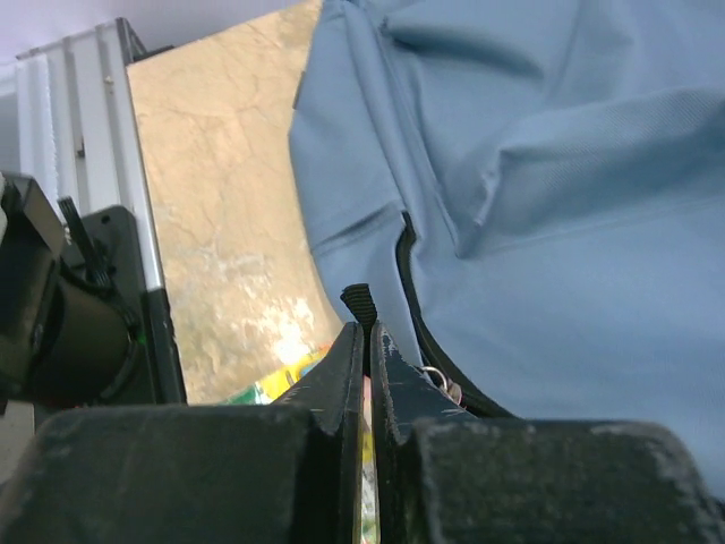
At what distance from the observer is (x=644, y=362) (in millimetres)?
194

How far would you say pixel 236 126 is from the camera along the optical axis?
1.075ft

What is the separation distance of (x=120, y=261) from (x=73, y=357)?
86mm

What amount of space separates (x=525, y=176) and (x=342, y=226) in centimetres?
9.6

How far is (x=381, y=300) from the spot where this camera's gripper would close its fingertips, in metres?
0.069

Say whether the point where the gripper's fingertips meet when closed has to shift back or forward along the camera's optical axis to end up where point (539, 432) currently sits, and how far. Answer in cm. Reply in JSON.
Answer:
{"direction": "back", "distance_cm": 11.7}

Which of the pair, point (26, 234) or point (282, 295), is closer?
point (26, 234)

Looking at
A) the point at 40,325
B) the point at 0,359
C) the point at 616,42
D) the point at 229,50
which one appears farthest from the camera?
the point at 229,50

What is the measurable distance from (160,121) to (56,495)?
1.200 ft

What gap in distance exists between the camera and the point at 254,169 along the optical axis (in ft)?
1.016

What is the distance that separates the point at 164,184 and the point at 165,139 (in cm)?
4.0

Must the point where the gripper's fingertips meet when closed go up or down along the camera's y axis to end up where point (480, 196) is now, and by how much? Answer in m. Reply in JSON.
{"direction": "up", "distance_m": 0.060}

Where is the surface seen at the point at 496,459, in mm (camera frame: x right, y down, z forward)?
(9, 13, 31)

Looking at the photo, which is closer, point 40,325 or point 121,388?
point 40,325

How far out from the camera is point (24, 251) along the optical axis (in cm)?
16.6

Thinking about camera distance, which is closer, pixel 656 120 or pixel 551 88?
pixel 656 120

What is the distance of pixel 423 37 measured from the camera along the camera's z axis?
0.274 meters

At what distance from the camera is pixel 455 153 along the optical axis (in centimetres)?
24.4

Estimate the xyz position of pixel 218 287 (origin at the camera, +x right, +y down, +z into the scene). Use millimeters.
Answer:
(-96, 5, 278)

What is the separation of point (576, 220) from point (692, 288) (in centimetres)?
6.1

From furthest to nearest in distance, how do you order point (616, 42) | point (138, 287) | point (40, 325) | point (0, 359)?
point (138, 287)
point (616, 42)
point (40, 325)
point (0, 359)

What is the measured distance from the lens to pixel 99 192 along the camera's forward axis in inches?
12.49

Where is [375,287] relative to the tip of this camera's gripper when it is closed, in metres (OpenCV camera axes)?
(0.003, -0.014, 0.073)

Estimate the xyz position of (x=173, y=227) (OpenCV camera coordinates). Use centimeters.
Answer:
(-13.4, -3.5, 30.0)

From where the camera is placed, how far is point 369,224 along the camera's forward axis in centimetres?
23.6

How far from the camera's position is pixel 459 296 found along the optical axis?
0.704 feet

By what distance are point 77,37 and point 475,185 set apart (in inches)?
14.98
